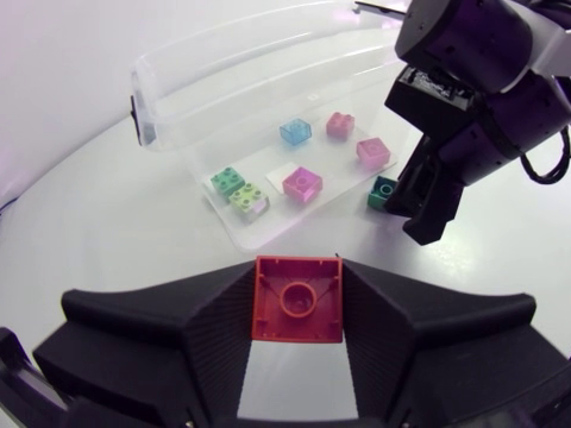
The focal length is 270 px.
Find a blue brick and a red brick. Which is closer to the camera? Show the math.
Blue brick: pixel (294, 131), depth: about 17.6 cm
Red brick: pixel (299, 296), depth: about 10.0 cm
Depths: 10.0 < 17.6
Closer to the camera: red brick
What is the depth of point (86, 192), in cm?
35.5
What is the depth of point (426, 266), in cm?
24.0
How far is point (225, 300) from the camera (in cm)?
6.5
